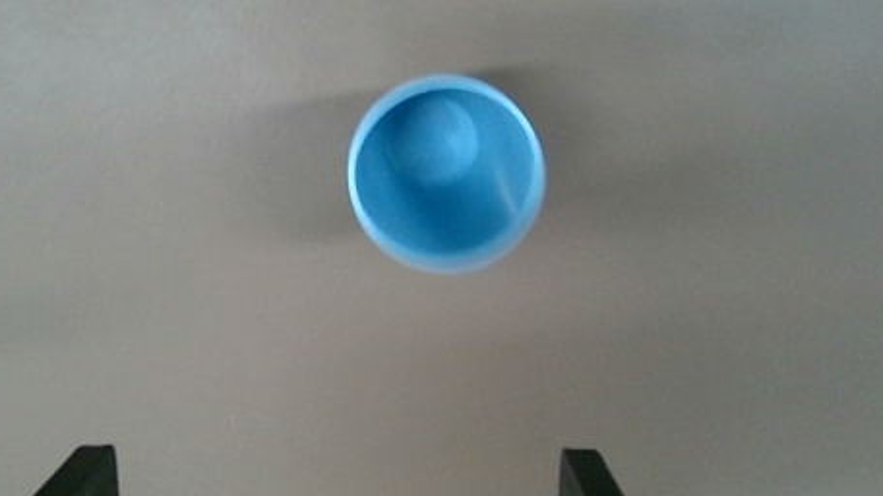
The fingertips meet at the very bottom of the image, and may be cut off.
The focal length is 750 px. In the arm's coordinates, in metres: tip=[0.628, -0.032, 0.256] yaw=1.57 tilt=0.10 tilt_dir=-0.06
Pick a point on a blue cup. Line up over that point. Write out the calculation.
Blue cup: at (446, 157)
Spot straight below the gripper: (369, 238)
Offset right in the image ≈ 0.043 m
Offset up in the image ≈ 0.044 m
Image right, in the arm's axes = (cos(yaw), sin(yaw)) = (cos(1.57), sin(1.57)) = (0.001, 1.000)
Image up, in the arm's axes = (-sin(yaw), cos(yaw)) = (-1.000, 0.001)
Move = offset right × image right + offset up × image up = 0.043 × (0.001, 1.000) + 0.044 × (-1.000, 0.001) = (-0.044, 0.043) m
Target = tip + move = (0.628, -0.032) + (-0.044, 0.043) = (0.584, 0.011) m
Length of the move = √((-0.044)² + 0.043²) = 0.062 m
Lined up before the move (within 0.02 m)? 0.062 ≥ 0.02, so no
